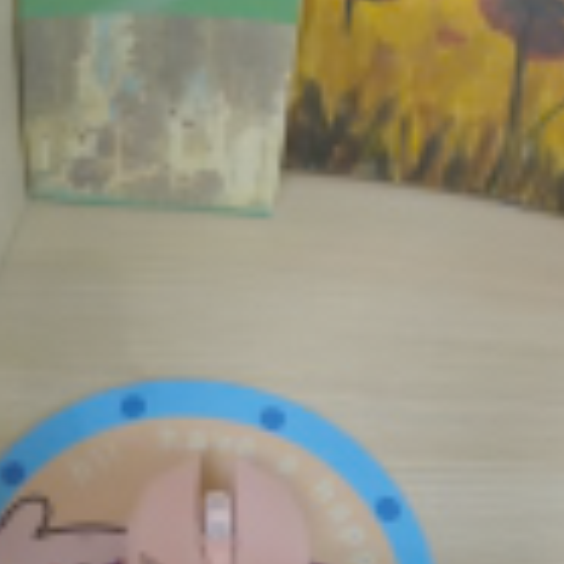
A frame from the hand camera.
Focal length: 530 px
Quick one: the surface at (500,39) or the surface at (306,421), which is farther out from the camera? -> The surface at (500,39)
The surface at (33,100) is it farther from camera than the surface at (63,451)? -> Yes
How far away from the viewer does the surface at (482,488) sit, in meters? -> 0.234 m
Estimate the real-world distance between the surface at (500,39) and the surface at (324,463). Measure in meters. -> 0.307 m
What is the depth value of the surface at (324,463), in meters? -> 0.233 m
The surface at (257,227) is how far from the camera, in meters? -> 0.345 m
